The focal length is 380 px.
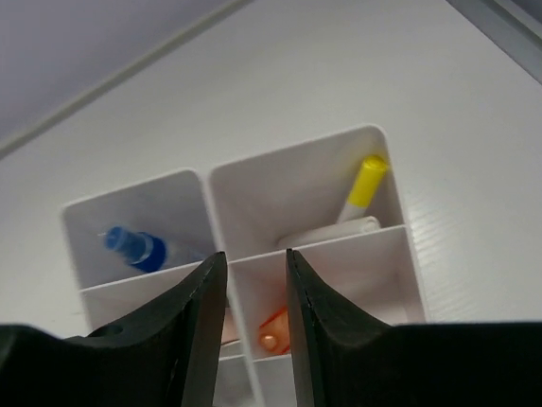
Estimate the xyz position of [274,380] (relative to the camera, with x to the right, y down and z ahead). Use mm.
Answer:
(2, 98, 204)

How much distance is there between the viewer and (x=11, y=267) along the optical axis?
0.390 metres

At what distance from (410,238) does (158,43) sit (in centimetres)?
41.4

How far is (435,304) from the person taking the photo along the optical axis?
0.263 meters

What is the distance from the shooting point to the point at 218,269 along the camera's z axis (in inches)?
4.99

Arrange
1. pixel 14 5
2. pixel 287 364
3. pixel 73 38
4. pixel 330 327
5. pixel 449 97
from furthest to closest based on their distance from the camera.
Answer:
pixel 73 38
pixel 14 5
pixel 449 97
pixel 287 364
pixel 330 327

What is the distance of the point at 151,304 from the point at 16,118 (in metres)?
0.500

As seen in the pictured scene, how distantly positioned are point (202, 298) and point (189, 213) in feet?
0.470

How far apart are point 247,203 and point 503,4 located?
0.316m

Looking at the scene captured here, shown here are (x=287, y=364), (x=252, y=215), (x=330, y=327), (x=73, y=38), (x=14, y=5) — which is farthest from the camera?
(x=73, y=38)

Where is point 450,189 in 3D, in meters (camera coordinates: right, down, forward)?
(0.139, -0.011, 0.290)

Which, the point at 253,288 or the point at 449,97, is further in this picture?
the point at 449,97

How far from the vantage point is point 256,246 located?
246 millimetres

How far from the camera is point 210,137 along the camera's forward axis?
0.377 metres

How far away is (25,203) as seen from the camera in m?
0.421

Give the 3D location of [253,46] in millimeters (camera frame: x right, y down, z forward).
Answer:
(-20, -170, 408)

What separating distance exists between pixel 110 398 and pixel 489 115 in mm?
337

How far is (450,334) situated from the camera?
3.3 centimetres

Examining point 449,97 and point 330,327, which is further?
point 449,97

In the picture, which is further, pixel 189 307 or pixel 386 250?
pixel 386 250

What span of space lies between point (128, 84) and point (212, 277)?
0.400 metres

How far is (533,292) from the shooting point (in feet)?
0.814

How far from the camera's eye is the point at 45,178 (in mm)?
425
